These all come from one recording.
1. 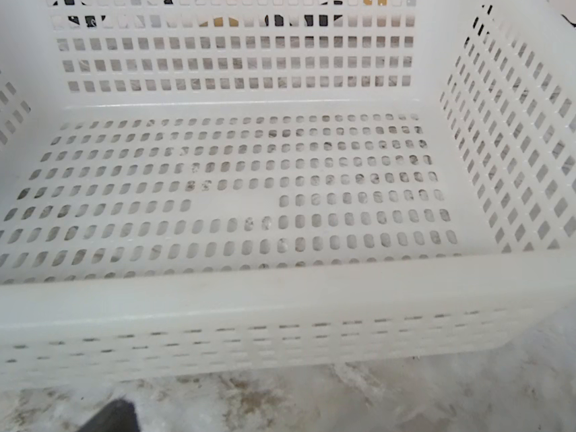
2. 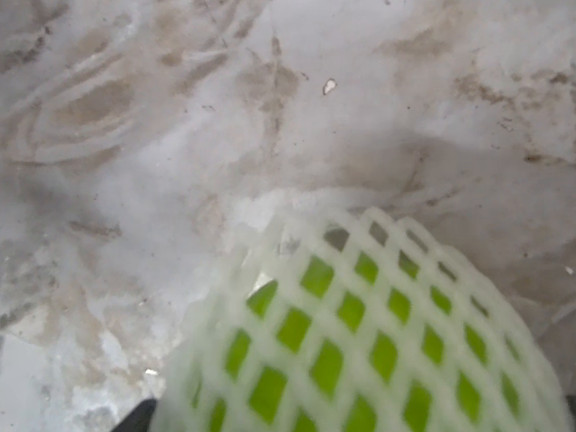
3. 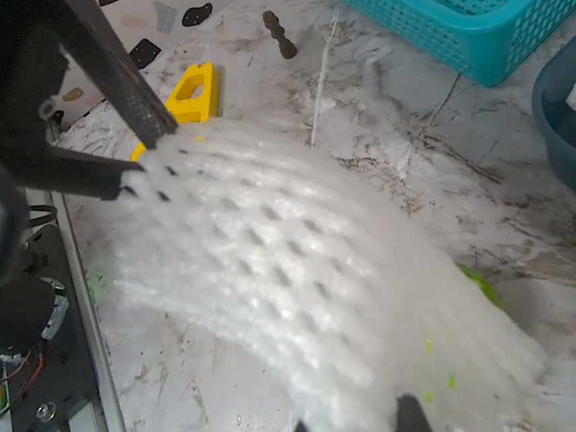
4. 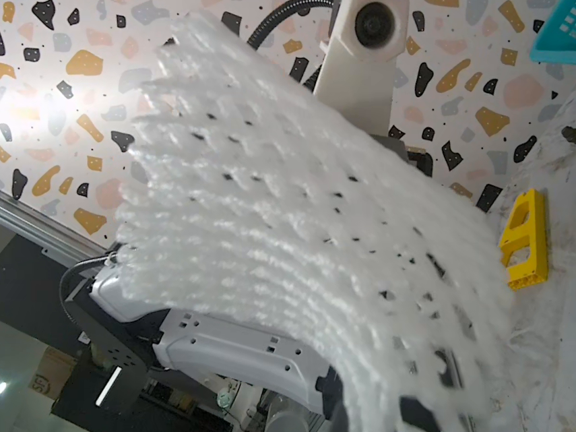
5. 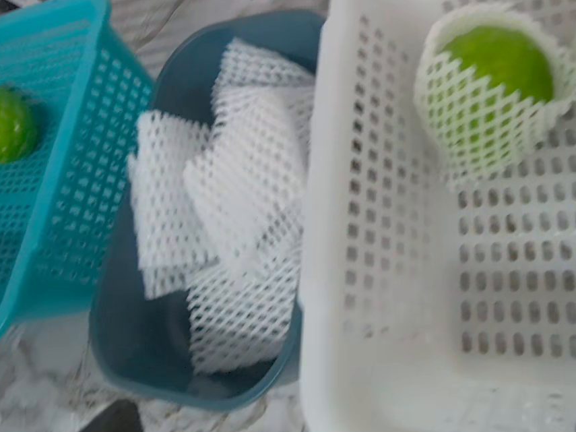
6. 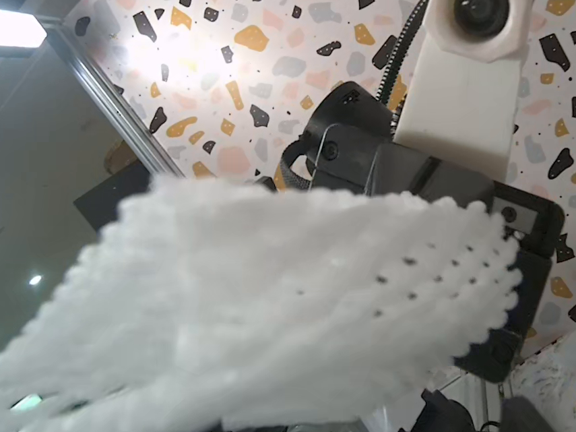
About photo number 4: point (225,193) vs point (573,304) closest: point (225,193)
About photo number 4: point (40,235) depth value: 34.2 in
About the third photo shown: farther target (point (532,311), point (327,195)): point (532,311)
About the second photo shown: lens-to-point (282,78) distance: 4.9 in
